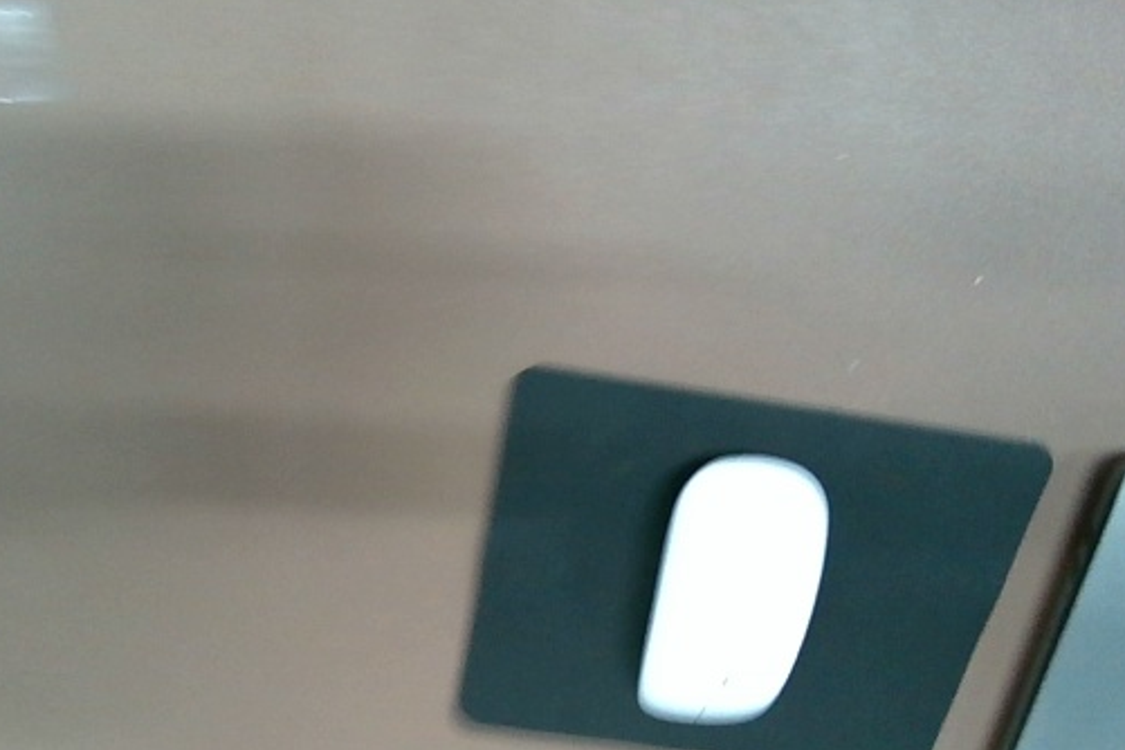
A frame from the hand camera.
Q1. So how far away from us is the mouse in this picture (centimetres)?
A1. About 32.3 cm

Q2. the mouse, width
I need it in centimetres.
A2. About 6.0 cm

